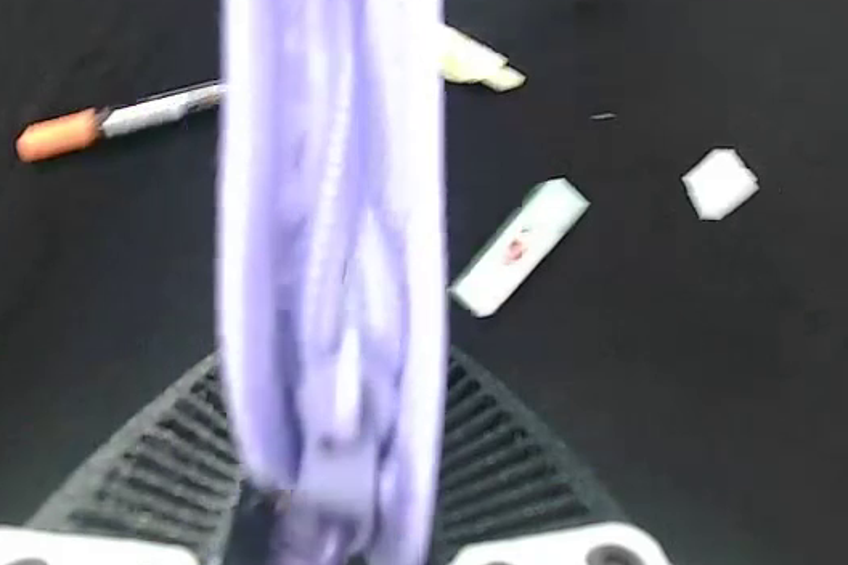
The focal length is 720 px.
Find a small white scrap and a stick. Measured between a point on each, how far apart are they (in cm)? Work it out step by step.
Small white scrap: pixel (720, 186), depth ≈ 31.5 cm
Stick: pixel (479, 55), depth ≈ 29.9 cm
Difference across the image ≈ 11.9 cm
Depth difference = 31.5 - 29.9 = 1.6 cm
Distance = √(difference across the image² + depth difference²) = √(11.9² + 1.6²) = 12.0 cm
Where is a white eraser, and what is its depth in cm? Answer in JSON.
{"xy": [521, 244], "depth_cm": 29.2}
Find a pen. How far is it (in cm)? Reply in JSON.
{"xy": [121, 124], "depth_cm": 28.5}
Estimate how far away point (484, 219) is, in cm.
30.2
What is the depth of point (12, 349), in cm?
27.9
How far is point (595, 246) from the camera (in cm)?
30.7
